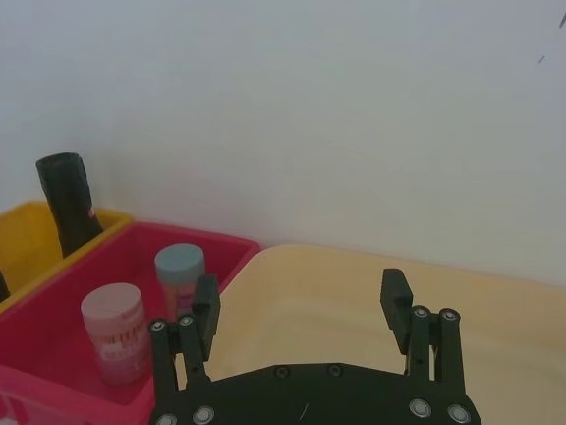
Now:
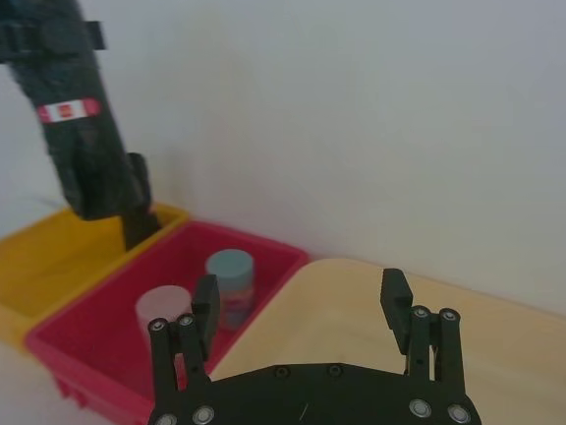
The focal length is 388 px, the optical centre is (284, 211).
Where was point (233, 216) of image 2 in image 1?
[179, 213]
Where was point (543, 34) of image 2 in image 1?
[461, 13]
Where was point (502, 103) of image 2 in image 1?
[431, 79]
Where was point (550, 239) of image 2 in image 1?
[482, 205]
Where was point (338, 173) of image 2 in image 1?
[283, 159]
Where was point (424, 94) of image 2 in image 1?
[360, 75]
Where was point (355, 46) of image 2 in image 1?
[292, 31]
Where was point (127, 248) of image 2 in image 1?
[64, 253]
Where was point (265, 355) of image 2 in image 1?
[223, 345]
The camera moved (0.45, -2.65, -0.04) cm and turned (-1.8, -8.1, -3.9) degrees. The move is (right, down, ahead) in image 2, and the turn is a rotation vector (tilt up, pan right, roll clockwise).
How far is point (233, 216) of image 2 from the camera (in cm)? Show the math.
Same point in image 1: (179, 213)
Lens distortion: small
Without the rotation = (179, 213) rotated by (1.8, 8.1, 3.9) degrees = (236, 196)
Parallax in y = 196 - 216 = -20 px
Pixels from centre = 196 - 211 = -15 px
Depth = (focal length · move down - pixels from centre · move ahead) / parallax = (388 · (-2.65) - (-15) · (-0.04)) / (-20) = (-1028.2 - 0.6) / (-20) = -1028.8 / (-20) = 51.4 cm
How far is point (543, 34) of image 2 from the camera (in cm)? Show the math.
Same point in image 1: (461, 13)
Lens distortion: small
Without the rotation = (461, 13) rotated by (1.8, 8.1, 3.9) degrees = (552, -4)
Parallax in y = -4 - 34 = -38 px
Pixels from centre = -4 - 211 = -215 px
Depth = (focal length · move down - pixels from centre · move ahead) / parallax = (388 · (-2.65) - (-215) · (-0.04)) / (-38) = (-1028.2 - 8.6) / (-38) = -1036.8 / (-38) = 27.3 cm
